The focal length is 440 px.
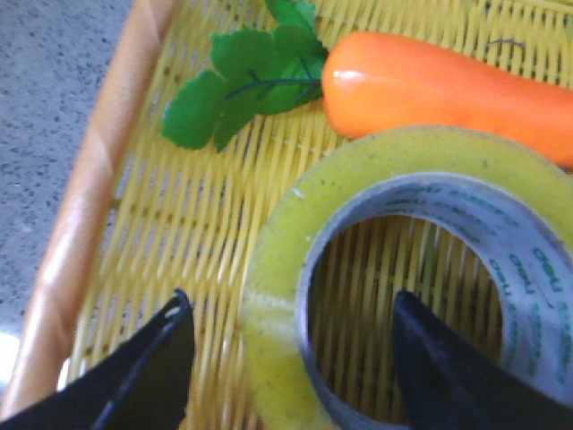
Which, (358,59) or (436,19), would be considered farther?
(436,19)

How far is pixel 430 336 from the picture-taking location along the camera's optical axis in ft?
0.293

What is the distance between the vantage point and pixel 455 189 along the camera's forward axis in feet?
0.417

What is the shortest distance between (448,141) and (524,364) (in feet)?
0.256

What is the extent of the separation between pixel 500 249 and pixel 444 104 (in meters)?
0.054

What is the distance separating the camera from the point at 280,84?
0.167 metres

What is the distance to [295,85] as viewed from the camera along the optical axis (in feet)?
0.557

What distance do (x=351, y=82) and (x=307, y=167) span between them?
0.042 meters

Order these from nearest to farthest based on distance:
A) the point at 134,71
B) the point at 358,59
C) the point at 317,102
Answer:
the point at 134,71 → the point at 358,59 → the point at 317,102

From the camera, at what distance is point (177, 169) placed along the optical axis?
0.149 metres

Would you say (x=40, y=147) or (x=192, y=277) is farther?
(x=40, y=147)

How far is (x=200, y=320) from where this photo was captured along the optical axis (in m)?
0.156

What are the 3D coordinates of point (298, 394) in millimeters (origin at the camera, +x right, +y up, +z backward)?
(2, -45, -104)

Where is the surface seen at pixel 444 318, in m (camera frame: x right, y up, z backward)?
(0.059, -0.043, -0.170)

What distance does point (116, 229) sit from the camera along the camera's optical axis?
129mm

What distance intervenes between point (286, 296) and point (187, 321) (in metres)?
0.025

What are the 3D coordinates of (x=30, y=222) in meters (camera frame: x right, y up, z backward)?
(-0.111, -0.007, -0.189)

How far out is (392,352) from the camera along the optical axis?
0.162m

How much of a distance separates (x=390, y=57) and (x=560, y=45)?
10.0 centimetres

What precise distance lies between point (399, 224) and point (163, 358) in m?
0.116

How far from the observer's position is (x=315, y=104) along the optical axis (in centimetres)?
19.1

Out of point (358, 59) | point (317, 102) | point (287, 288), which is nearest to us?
point (287, 288)

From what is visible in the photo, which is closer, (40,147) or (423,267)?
(423,267)
